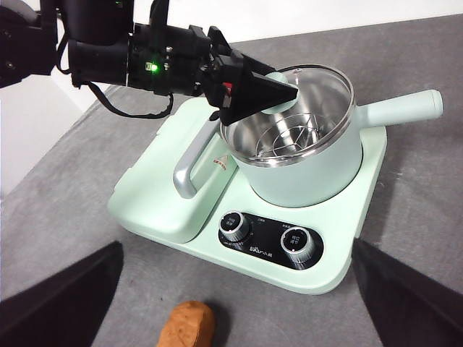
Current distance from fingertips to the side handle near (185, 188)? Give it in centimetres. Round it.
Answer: 30
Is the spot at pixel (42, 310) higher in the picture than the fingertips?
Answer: no
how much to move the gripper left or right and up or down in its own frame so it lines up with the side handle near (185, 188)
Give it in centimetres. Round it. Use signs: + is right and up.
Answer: [-7, -10]
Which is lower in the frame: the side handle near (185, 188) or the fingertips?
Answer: the fingertips
